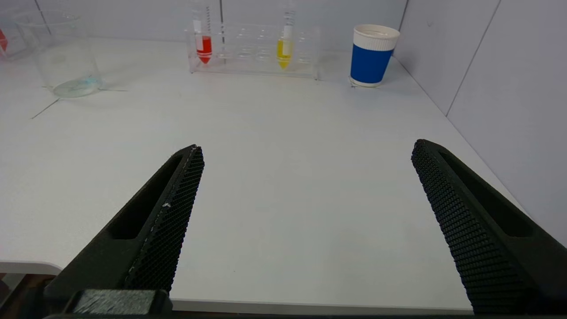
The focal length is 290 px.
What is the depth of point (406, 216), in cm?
28.2
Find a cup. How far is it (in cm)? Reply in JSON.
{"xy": [374, 40], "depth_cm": 46.1}
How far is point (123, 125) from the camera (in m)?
0.381
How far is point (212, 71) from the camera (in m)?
0.534
